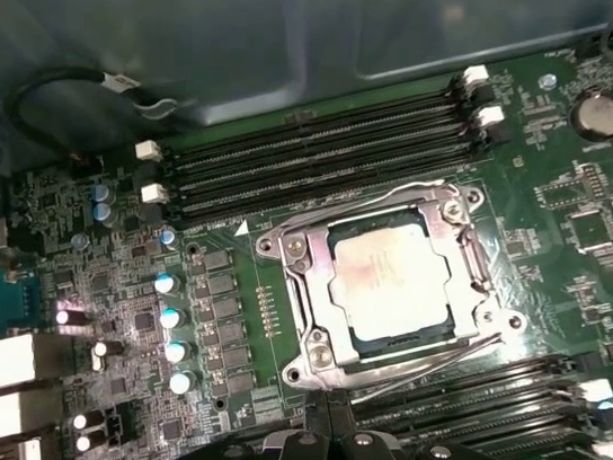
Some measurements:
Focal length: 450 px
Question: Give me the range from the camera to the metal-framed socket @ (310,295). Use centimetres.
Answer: 18.6 centimetres

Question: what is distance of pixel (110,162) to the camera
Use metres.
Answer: 0.209 metres

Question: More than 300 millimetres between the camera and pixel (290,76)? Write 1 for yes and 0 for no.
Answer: 0

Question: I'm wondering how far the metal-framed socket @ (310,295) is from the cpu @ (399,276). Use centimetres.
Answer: 3.7 centimetres

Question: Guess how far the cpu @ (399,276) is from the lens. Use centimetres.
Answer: 18.4 centimetres

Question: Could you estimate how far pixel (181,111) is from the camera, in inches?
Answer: 7.9 inches

